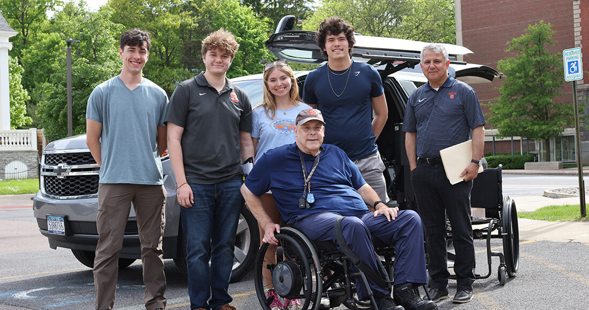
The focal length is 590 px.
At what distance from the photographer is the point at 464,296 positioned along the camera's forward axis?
468 cm

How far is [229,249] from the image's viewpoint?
4.34m

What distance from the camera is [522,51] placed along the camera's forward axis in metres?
35.8

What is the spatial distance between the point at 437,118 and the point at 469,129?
28cm

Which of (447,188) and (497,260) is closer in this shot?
(447,188)

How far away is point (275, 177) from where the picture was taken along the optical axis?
4.19 metres

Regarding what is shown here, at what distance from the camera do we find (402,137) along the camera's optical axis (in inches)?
228

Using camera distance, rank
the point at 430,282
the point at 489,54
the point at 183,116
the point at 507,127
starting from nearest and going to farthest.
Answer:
the point at 183,116, the point at 430,282, the point at 507,127, the point at 489,54

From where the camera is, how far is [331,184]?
421 centimetres

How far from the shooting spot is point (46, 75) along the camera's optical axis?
4991 cm

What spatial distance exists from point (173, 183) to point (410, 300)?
2.37 metres

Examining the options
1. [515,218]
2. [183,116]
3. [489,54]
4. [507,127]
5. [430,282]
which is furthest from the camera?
[489,54]

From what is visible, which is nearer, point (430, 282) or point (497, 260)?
point (430, 282)

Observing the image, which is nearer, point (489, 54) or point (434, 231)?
point (434, 231)

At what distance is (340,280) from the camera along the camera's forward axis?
3.87 meters

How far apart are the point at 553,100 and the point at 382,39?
1515 inches

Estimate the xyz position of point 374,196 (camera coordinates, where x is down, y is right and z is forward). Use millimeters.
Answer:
(303, 574, 4266)

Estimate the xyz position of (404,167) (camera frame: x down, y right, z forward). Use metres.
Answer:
(0.13, 1.10, 5.96)

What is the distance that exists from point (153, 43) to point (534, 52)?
1006 inches

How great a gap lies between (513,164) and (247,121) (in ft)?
113

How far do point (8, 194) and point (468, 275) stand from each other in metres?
19.5

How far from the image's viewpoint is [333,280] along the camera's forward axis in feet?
12.6

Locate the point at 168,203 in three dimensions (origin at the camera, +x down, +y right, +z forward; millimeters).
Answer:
(418, -1082, 5094)
